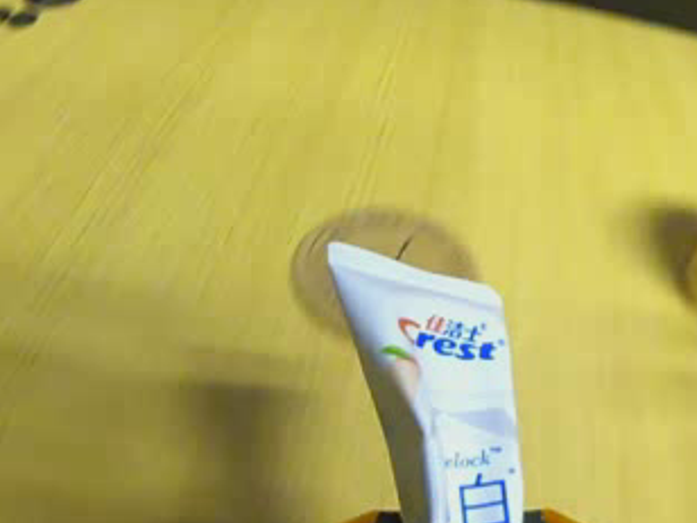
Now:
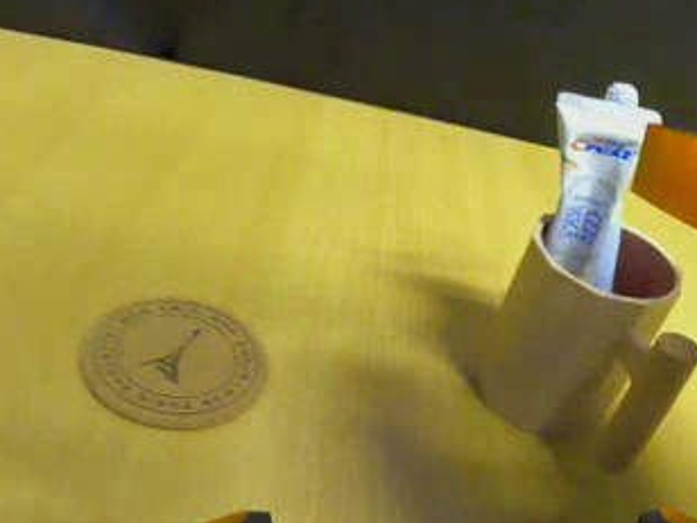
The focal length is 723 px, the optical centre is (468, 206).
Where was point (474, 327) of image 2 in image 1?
[679, 231]
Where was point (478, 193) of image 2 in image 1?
[654, 85]
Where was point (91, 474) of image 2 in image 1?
[323, 398]
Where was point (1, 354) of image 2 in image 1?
[212, 280]
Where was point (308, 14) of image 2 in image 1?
out of view
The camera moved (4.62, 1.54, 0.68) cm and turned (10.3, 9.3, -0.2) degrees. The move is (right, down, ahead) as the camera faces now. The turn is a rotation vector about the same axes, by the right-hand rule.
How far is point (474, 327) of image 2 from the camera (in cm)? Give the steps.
In image 1: (679, 231)
Lens distortion: too large to triangulate
Depth by eye ≈ 39.5 cm
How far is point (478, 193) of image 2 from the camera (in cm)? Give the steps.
In image 1: (654, 85)
Lens distortion: too large to triangulate
Depth by eye ≈ 54.4 cm
